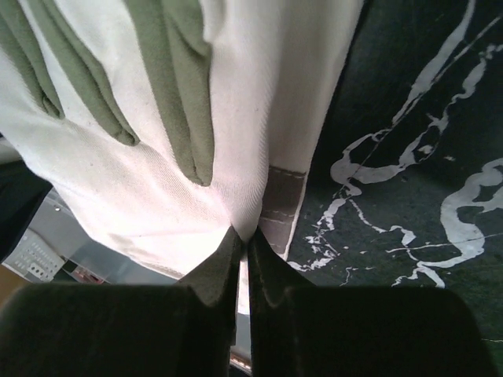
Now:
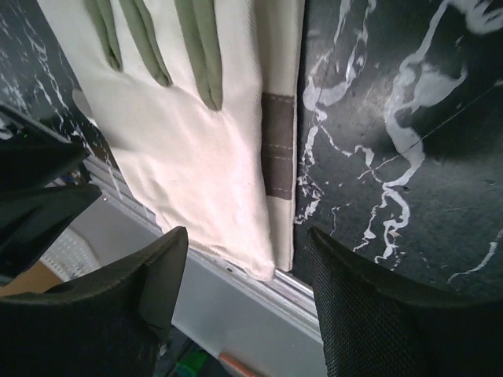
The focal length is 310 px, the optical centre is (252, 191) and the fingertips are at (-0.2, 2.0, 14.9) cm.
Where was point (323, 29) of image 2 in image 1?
[379, 104]
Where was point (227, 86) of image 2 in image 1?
[220, 170]
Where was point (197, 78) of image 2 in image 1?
[177, 152]
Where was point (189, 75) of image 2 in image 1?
[166, 146]
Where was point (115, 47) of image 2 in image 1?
[50, 92]
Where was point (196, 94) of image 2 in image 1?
[174, 164]
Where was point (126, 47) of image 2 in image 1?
[68, 98]
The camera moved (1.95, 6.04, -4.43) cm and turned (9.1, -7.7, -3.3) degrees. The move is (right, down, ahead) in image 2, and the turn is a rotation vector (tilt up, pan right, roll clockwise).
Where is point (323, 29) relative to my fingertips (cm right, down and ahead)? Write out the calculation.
Match in image 1: (379, 104)
Lens distortion: small
Corrected for the turn = (379, 104) rotated by (-9.1, 7.7, 3.3) degrees = (430, 160)
Parallax in y = 160 - 29 = 131 px
Pixels from centre = 160 - 191 = -31 px
Depth = (focal length * move down - pixels from centre * move ahead) / parallax = (310 * 6.04 - (-31) * (-4.43)) / 131 = (1872.4 - 137.33) / 131 = 1735.07 / 131 = 13.2 cm
Right of the camera = (x - centre x) * depth / focal length = (323 - 252) * 13.2 / 310 = 3.0 cm
Down from the camera = (y - centre y) * depth / focal length = (29 - 191) * 13.2 / 310 = -6.9 cm
Offset = (right, down, depth) - fingertips = (3.0, -6.9, 13.2) - (-0.2, 2.0, 14.9) = (3.2, -8.9, -1.7) cm
Would the fingertips close on that exact spot? no
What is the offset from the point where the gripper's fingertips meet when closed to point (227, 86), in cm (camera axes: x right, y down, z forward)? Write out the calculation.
Match in image 1: (220, 170)
Lens distortion: small
Corrected for the turn = (220, 170) rotated by (-9.1, 7.7, 3.3) degrees = (262, 219)
Parallax in y = 219 - 86 = 133 px
Pixels from centre = 219 - 191 = 28 px
Depth = (focal length * move down - pixels from centre * move ahead) / parallax = (310 * 6.04 - 28 * (-4.43)) / 133 = (1872.4 - (-124.04)) / 133 = 1996.44 / 133 = 15.0 cm
Right of the camera = (x - centre x) * depth / focal length = (227 - 252) * 15.0 / 310 = -1.2 cm
Down from the camera = (y - centre y) * depth / focal length = (86 - 191) * 15.0 / 310 = -5.1 cm
Offset = (right, down, depth) - fingertips = (-1.2, -5.1, 15.0) - (-0.2, 2.0, 14.9) = (-1.0, -7.1, 0.1) cm
Would the fingertips close on that exact spot? no
